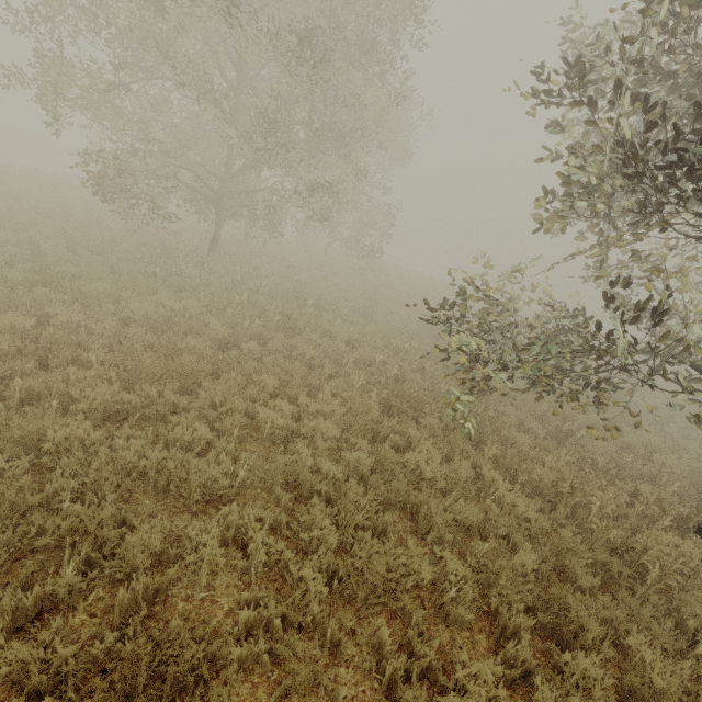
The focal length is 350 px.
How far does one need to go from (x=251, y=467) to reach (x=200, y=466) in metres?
1.08

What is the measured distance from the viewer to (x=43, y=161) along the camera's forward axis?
33.9m

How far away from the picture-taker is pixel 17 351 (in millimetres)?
5391

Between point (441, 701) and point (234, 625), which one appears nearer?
point (441, 701)

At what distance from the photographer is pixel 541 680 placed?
3383mm

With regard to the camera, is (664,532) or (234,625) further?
(664,532)

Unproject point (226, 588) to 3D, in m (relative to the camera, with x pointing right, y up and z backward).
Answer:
(-1.26, -2.40, -3.55)

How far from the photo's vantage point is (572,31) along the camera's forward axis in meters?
7.38

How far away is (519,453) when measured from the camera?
24.7 feet

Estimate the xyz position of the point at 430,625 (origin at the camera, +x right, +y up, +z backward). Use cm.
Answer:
(86, -298, -381)

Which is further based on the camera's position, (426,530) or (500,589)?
(426,530)

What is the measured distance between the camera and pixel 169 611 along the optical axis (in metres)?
3.22

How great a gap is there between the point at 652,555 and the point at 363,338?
7976mm

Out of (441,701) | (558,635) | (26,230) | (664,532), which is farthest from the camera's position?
(26,230)

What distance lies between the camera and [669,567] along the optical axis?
17.6 ft

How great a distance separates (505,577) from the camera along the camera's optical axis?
405 cm

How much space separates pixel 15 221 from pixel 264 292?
8.42m

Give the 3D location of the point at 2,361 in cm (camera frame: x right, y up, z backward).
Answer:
(-529, -16, -533)

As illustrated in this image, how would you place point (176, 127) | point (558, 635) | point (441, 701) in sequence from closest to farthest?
point (441, 701)
point (558, 635)
point (176, 127)

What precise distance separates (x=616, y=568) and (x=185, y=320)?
30.1 feet

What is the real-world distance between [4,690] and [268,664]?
5.74 ft

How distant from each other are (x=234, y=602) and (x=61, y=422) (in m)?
2.96

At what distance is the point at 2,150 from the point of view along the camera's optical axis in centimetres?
3222
